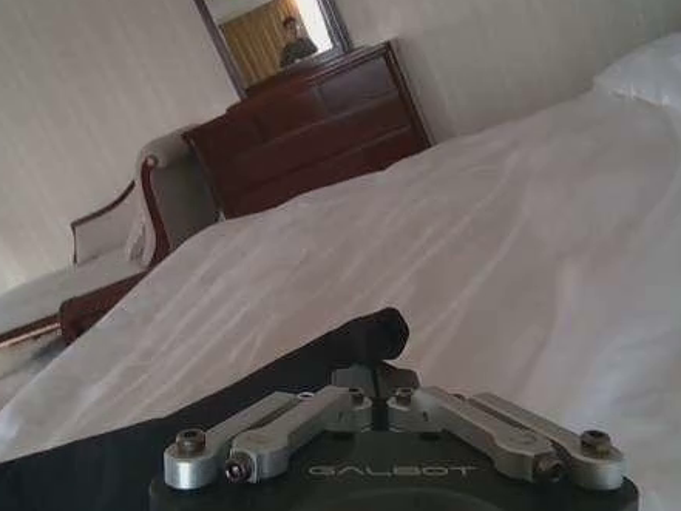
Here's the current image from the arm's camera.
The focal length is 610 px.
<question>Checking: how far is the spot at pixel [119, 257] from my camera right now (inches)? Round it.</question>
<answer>137</answer>
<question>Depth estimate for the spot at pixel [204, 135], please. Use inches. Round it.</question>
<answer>123</answer>
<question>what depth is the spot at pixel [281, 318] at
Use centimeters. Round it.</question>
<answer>83</answer>
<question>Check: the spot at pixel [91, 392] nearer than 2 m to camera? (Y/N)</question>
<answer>Y</answer>
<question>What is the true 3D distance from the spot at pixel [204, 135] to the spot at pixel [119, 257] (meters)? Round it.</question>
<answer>0.91</answer>
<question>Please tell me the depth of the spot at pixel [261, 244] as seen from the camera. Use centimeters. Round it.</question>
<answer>125</answer>
